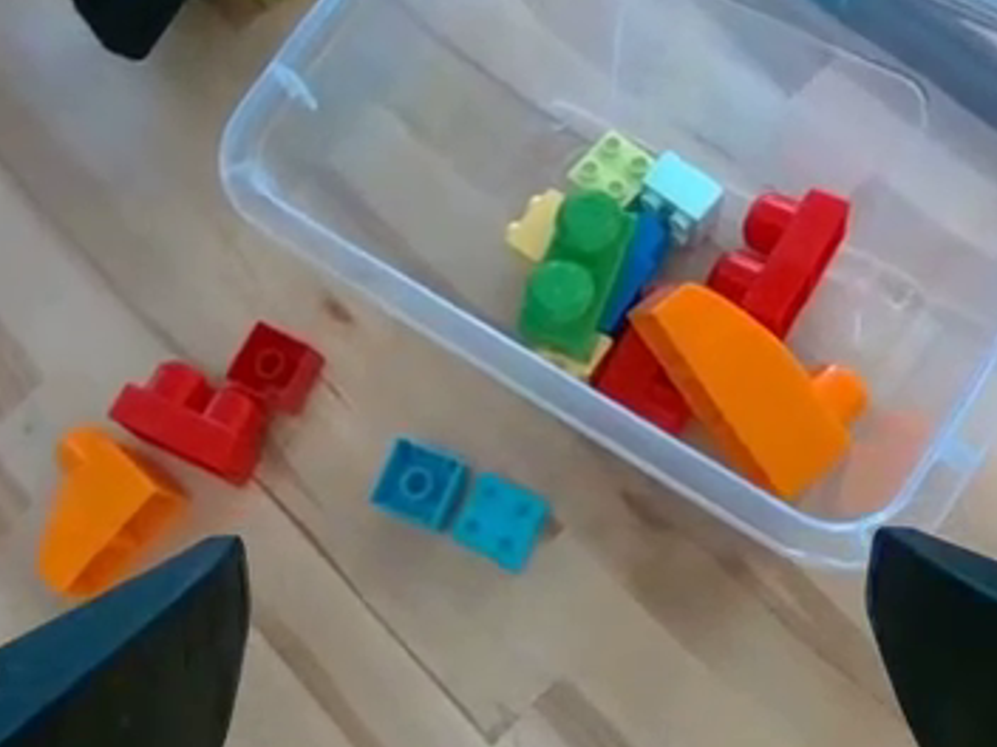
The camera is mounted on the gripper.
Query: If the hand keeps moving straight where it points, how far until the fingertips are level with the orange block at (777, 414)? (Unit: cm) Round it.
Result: ~25 centimetres
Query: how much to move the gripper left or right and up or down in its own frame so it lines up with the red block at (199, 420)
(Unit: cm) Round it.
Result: 14 centimetres to the left / 8 centimetres down
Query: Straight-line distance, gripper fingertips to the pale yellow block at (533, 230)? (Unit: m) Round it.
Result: ~0.32 metres
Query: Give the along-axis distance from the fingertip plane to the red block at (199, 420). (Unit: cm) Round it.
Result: ~29 centimetres
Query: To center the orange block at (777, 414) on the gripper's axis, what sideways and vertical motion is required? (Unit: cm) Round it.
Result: 10 centimetres to the right / 6 centimetres down
